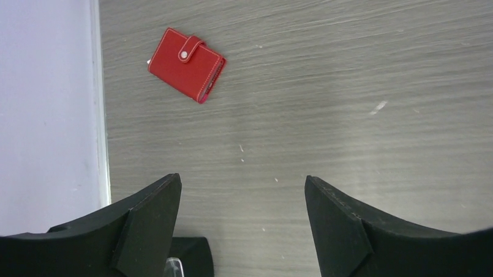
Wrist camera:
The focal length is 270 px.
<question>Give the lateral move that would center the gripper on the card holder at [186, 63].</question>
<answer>Left 8.4 cm.</answer>
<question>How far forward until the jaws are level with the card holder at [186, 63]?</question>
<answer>26.1 cm.</answer>
